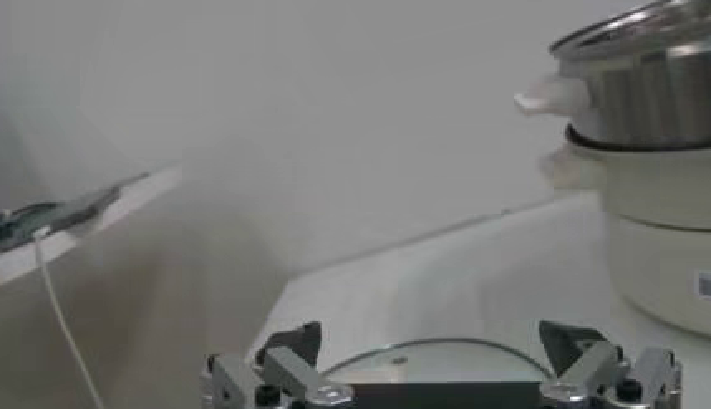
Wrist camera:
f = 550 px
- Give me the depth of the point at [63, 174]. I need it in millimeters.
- 819 millimeters
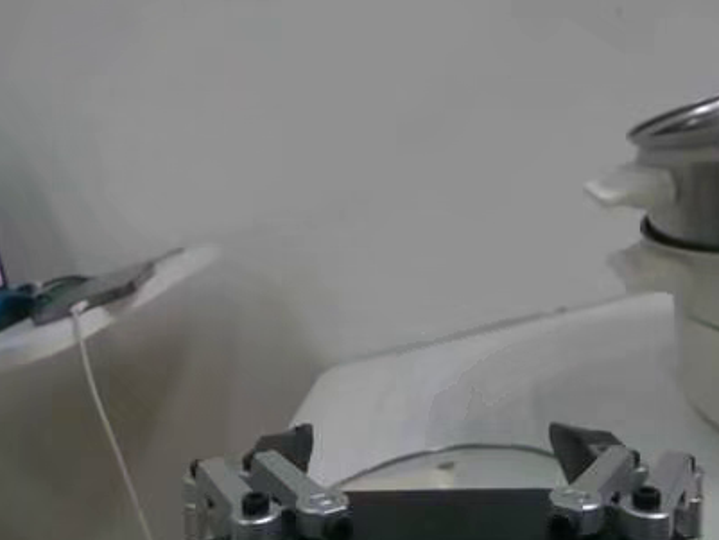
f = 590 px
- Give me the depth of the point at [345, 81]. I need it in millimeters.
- 715 millimeters
